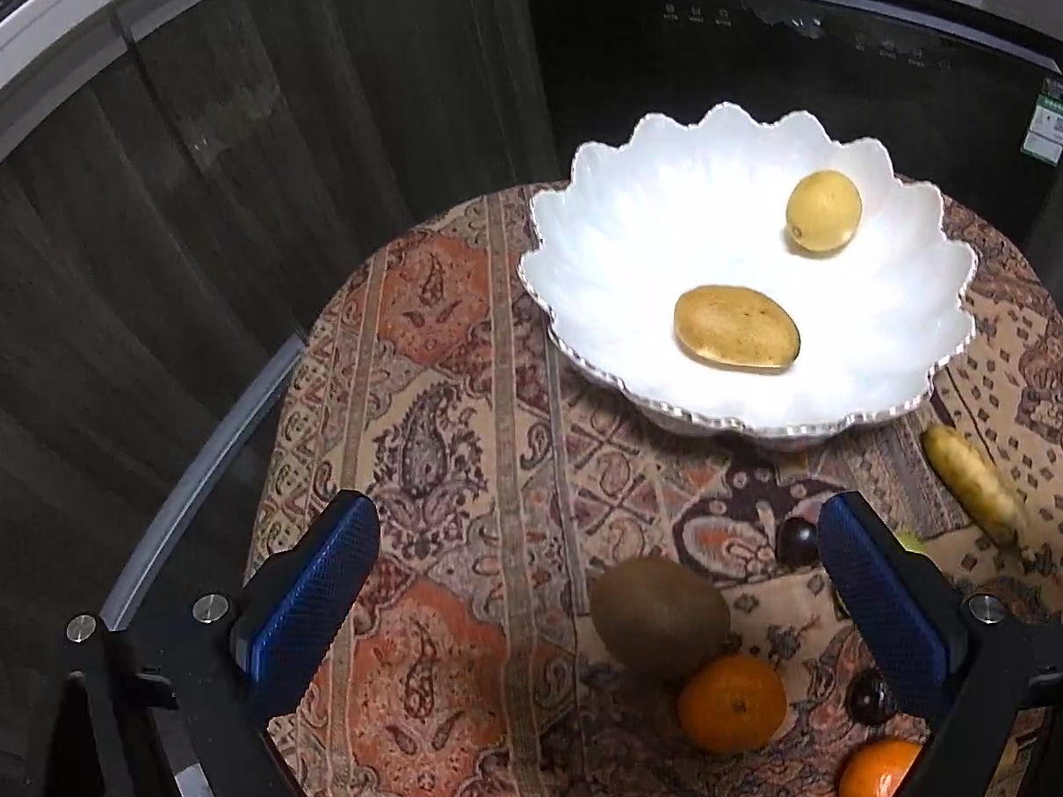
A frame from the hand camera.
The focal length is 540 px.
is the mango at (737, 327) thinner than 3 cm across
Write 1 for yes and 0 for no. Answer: 0
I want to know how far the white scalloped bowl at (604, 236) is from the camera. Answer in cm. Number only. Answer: 37.1
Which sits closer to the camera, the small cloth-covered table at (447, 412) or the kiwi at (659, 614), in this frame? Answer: kiwi
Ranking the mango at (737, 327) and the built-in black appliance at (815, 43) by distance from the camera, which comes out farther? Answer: built-in black appliance
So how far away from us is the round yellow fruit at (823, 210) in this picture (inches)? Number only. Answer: 13.3
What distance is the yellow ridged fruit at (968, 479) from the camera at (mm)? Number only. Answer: 237
